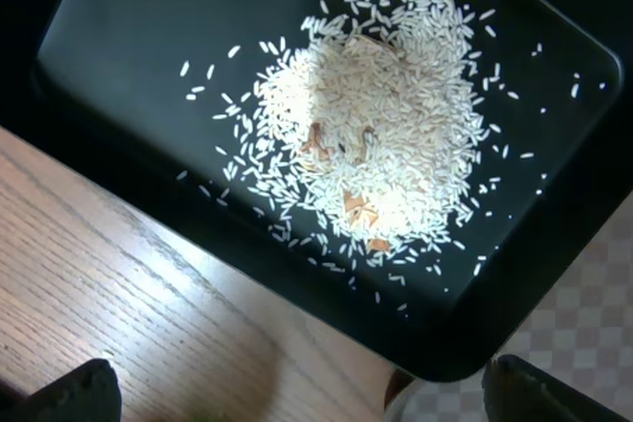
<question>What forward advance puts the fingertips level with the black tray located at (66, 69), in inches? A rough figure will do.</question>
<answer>It's 6 in.</answer>
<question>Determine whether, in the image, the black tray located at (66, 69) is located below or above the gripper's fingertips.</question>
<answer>In the image, the black tray located at (66, 69) is above the gripper's fingertips.</answer>
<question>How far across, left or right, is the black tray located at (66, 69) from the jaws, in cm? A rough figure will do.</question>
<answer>Approximately 11 cm left.</answer>
